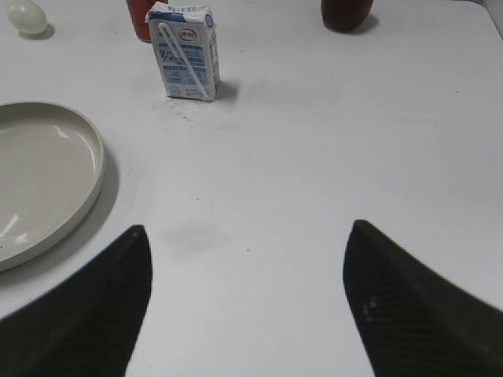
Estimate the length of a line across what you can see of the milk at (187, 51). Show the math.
Physical size ≈ 6.9 cm
Edges: (154, 54), (217, 49)
Size in the image = √((217 − 154)² + (54 − 49)²) = 63 px
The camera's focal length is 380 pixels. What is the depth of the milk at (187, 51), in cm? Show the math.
Depth = focal length × physical size / size in the image = 380 × 6.9 / 63 = 41.6 cm
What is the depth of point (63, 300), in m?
0.078
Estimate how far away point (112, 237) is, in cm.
37.4
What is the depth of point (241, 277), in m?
0.344
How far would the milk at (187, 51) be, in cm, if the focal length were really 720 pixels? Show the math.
Depth = focal length × physical size / size in the image = 720 × 6.9 / 63 = 78.9 cm
